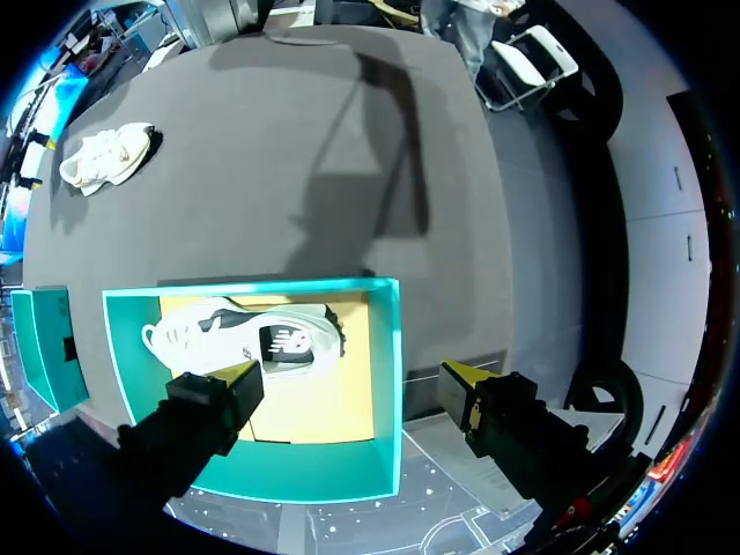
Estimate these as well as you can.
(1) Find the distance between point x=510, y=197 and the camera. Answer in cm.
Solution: 125.7 centimeters
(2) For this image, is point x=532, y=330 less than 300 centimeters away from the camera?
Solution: yes
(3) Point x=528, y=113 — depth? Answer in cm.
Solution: 133.1 centimeters
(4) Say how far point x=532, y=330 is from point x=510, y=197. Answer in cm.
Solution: 86.2 centimeters
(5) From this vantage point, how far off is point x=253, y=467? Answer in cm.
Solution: 26.6 centimeters
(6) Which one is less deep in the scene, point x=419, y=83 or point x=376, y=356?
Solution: point x=376, y=356
